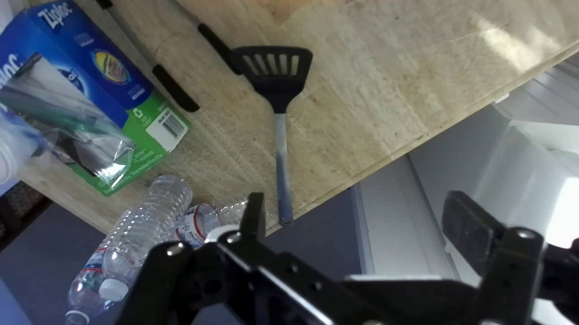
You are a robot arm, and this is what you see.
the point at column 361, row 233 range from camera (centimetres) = 73.7
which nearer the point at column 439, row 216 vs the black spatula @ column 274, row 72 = black spatula @ column 274, row 72
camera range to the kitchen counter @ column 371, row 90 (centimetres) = 41.6
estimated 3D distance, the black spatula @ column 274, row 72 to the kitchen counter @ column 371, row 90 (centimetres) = 12.4
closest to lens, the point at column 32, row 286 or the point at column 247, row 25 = point at column 247, row 25
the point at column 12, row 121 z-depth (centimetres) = 38.0
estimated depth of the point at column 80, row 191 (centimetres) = 54.6
